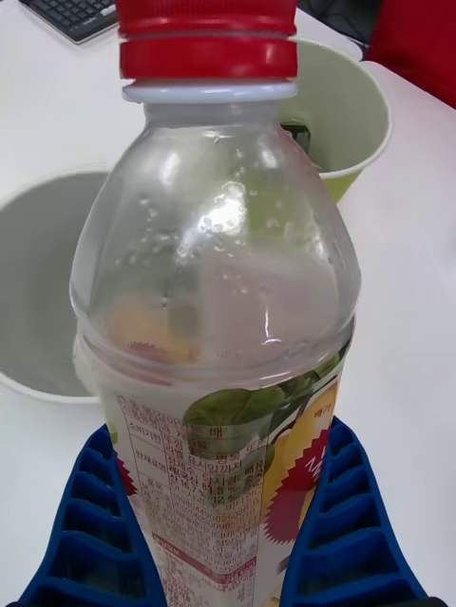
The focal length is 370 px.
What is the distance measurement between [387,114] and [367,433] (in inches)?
15.22

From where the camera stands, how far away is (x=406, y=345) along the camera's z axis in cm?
54.1

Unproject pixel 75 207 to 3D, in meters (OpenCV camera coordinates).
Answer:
(-0.140, -0.091, 0.345)

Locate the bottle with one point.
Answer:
[222,333]

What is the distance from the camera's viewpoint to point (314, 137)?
498 mm

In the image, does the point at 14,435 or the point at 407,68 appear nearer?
the point at 14,435

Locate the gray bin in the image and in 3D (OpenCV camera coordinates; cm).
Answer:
(38, 285), at (-18.6, -1.9, 36.7)

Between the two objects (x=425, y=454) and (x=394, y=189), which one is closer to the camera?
(x=425, y=454)

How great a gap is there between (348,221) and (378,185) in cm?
10.4

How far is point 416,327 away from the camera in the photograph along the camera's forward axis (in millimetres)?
553

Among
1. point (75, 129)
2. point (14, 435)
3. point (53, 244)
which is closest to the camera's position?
point (53, 244)

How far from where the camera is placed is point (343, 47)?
80.2 centimetres

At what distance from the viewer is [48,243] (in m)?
0.355

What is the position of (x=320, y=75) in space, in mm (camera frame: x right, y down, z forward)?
(115, -282, 452)

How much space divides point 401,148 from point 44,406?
0.732 metres

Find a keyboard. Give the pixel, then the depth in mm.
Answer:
(71, 14), 706 mm

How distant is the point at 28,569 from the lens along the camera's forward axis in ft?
1.287

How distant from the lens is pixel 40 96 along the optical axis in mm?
645

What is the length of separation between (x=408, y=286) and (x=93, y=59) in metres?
0.694

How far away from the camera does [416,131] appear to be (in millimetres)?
716
